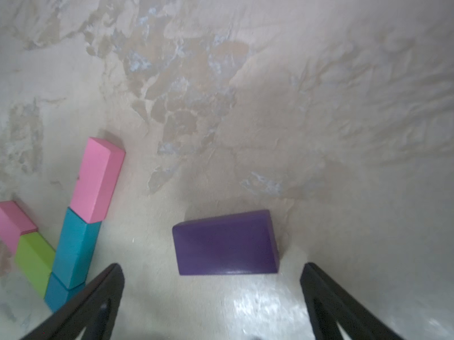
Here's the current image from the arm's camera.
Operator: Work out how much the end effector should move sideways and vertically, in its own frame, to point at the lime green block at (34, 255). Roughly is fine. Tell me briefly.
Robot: Move 17 cm left and 7 cm down.
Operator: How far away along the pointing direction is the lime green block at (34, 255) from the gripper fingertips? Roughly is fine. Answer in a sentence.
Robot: The approach-axis offset between the TCP and the lime green block at (34, 255) is 7 cm.
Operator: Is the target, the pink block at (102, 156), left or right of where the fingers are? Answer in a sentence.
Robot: Measured against the claw, the pink block at (102, 156) lies left.
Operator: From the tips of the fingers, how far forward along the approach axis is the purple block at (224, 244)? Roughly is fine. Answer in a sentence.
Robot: Depth-wise, along the approach, the purple block at (224, 244) lies in front of the fingers by 2 cm.
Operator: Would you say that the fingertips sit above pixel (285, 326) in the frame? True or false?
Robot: True.
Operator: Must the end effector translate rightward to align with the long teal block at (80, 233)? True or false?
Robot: false
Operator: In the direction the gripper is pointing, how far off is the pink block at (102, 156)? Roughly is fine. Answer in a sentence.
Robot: Depth-wise, along the approach, the pink block at (102, 156) lies in front of the fingers by 8 cm.
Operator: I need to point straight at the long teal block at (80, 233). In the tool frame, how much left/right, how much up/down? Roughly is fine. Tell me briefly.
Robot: Move 11 cm left and 3 cm down.
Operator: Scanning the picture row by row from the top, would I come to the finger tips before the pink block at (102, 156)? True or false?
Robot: False.
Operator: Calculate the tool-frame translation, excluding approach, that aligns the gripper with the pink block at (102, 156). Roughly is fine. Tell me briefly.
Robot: Move the gripper 9 cm left and 3 cm up.
